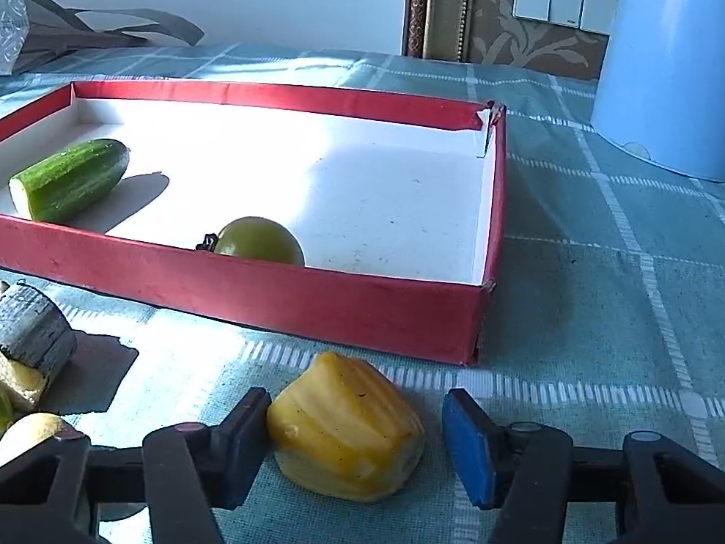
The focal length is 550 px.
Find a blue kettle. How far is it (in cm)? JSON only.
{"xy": [708, 29], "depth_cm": 31.9}
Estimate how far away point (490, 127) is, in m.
0.320
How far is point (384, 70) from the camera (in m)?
0.536
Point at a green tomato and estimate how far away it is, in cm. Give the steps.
Pixel: (260, 239)
Endpoints: (220, 233), (299, 244)
Apparent size = sqrt((299 - 220)**2 + (244 - 233)**2) = 80 px
Real size ~ 3.0 cm
Depth = focal length * real size / apparent size = 550 * 3.0 / 80 = 20.6 cm
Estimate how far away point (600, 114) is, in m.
0.420
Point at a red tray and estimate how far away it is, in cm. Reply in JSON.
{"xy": [187, 268], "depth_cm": 18.8}
